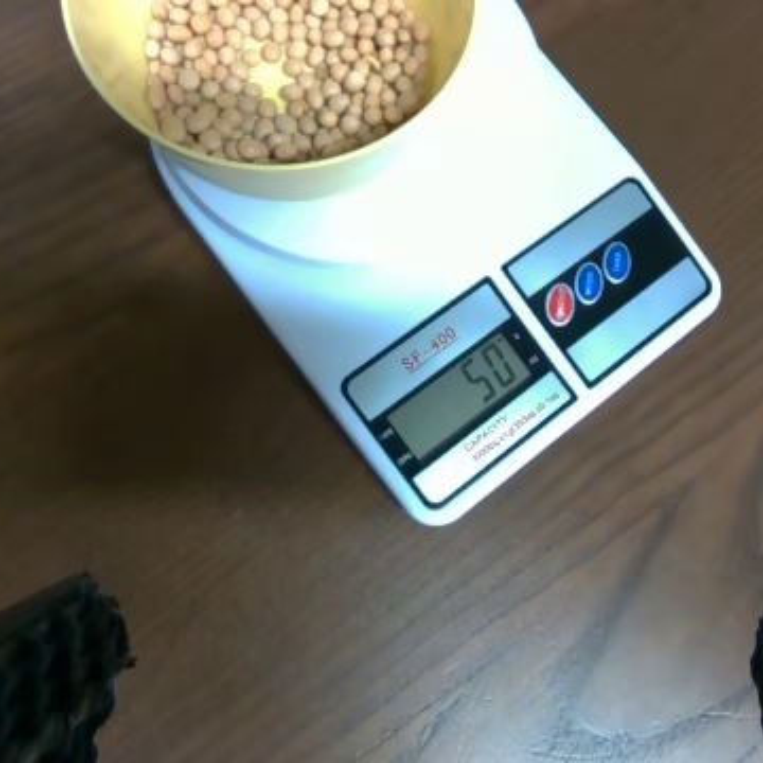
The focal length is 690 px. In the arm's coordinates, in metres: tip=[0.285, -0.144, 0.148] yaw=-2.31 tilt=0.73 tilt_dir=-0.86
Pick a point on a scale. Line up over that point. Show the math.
Scale: at (471, 289)
Where the gripper would land: (396, 591)
Gap right in the picture: about 0.023 m
Gap up in the picture: about 0.104 m
Picture right, in the arm's axes = (cos(yaw), sin(yaw)) = (cos(-2.31), sin(-2.31)) = (-0.674, -0.739)
Picture up, in the arm's axes = (-sin(yaw), cos(yaw)) = (0.739, -0.674)
Move = gap right * picture right + gap up * picture up = 0.023 * (-0.674, -0.739) + 0.104 * (0.739, -0.674) = (0.061, -0.087) m
Target = tip + move = (0.285, -0.144) + (0.061, -0.087) = (0.346, -0.231) m
Distance to move = sqrt(0.061^2 + (-0.087)^2) = 0.106 m
Lined up before the move (within 0.02 m)? 0.106 >= 0.02, so no
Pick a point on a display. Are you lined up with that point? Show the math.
Display: at (486, 378)
Where the gripper would land: (396, 591)
Gap right in the picture: about 0.029 m
Gap up in the picture: about 0.074 m
Picture right, in the arm's axes = (cos(yaw), sin(yaw)) = (cos(-2.31), sin(-2.31)) = (-0.674, -0.739)
Picture up, in the arm's axes = (-sin(yaw), cos(yaw)) = (0.739, -0.674)
Move = gap right * picture right + gap up * picture up = 0.029 * (-0.674, -0.739) + 0.074 * (0.739, -0.674) = (0.035, -0.071) m
Target = tip + move = (0.285, -0.144) + (0.035, -0.071) = (0.320, -0.215) m
Distance to move = sqrt(0.035^2 + (-0.071)^2) = 0.079 m
Lined up (within 0.02 m)? 0.079 >= 0.02, so no
